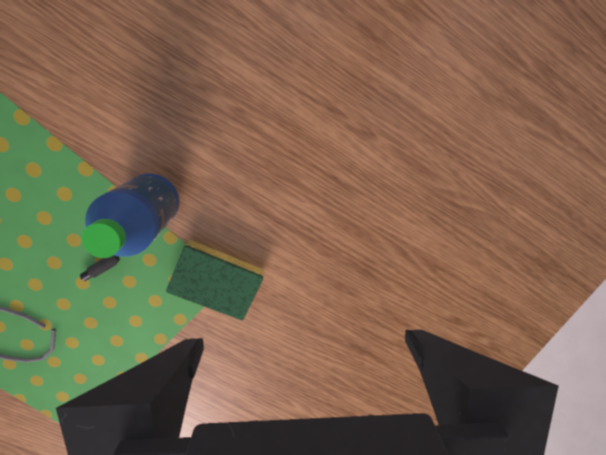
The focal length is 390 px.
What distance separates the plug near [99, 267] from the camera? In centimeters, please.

around 45.0 cm

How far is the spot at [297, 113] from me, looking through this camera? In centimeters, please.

around 42.6 cm

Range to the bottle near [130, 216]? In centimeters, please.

around 33.6 cm

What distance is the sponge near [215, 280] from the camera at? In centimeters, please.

around 45.4 cm

